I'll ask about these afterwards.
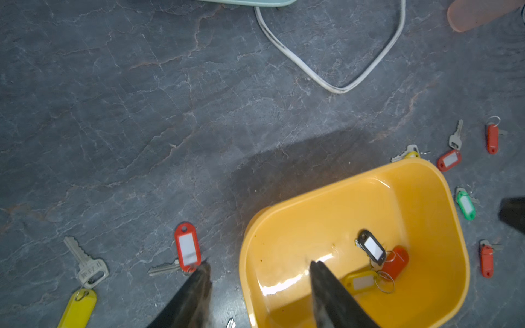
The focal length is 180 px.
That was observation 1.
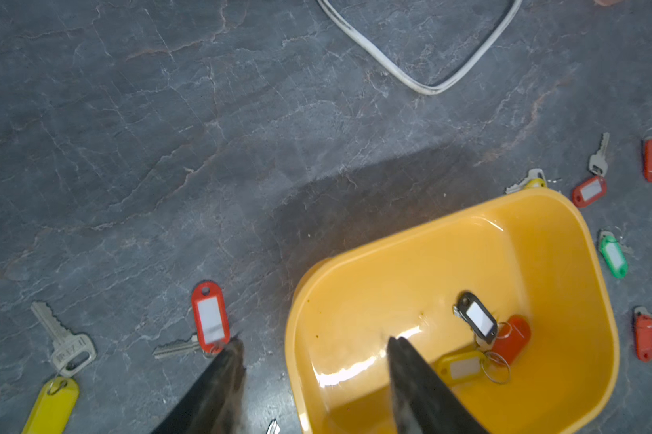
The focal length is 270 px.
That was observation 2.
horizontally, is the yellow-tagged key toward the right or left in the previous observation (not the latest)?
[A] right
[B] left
[B] left
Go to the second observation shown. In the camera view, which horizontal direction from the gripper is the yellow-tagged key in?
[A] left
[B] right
[A] left
